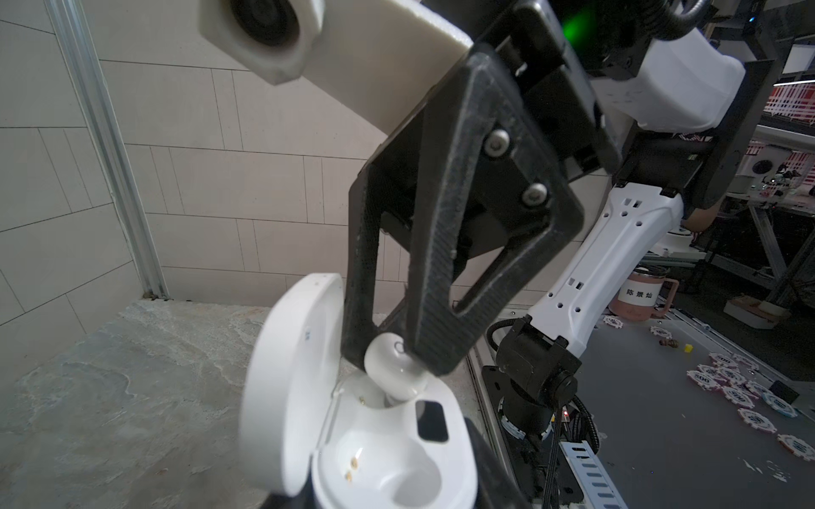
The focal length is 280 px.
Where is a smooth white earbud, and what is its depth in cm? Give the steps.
Pixel: (390, 359)
Opposite edges: (372, 341), (417, 396)
Apparent size = √((417 − 372)² + (396 − 341)²) = 71 px
Real size ≈ 1.9 cm
Depth = focal length × real size / apparent size = 280 × 1.9 / 71 = 7.5 cm
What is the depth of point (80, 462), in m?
0.347
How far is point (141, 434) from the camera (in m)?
0.381
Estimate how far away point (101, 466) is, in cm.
34.2
